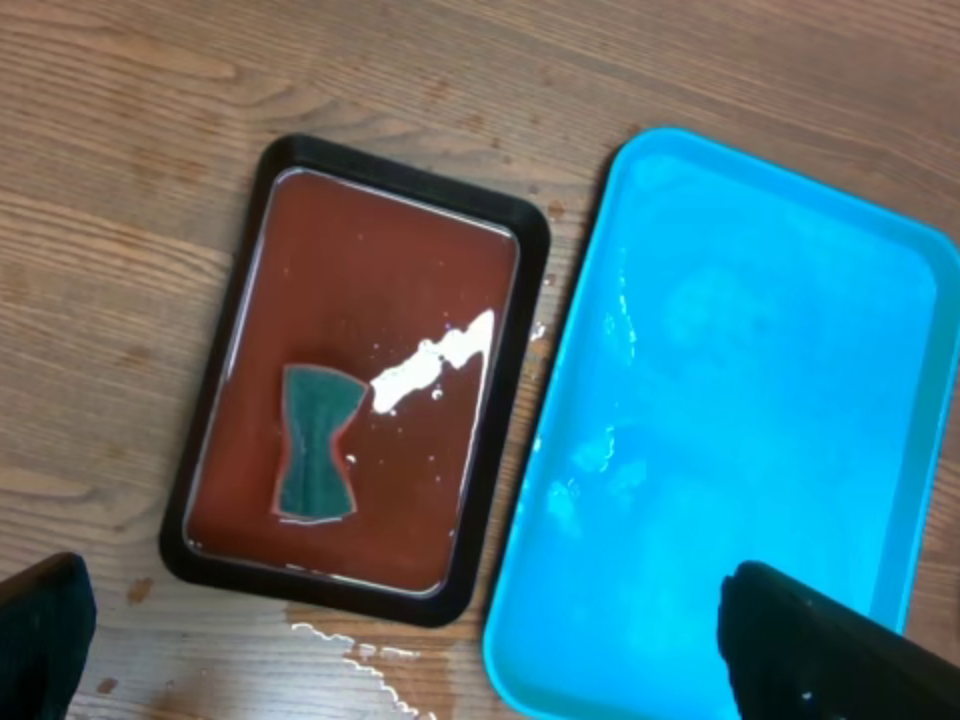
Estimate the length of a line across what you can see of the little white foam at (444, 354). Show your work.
Physical size ≈ 9.1 cm
Endpoints: (374, 395), (492, 327)
Size in pixels = sqrt((492 - 374)^2 + (395 - 327)^2) = 136 px
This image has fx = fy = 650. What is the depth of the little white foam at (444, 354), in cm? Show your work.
Distance from the camera = focal length * physical size / size in pixels = 650 * 9.1 / 136 = 43.5 cm
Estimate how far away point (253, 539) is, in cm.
40.6
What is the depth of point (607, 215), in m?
0.45
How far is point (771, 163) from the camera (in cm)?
47.2
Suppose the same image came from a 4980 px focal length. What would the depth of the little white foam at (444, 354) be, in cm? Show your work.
Distance from the camera = focal length * physical size / size in pixels = 4980 * 9.1 / 136 = 333.2 cm
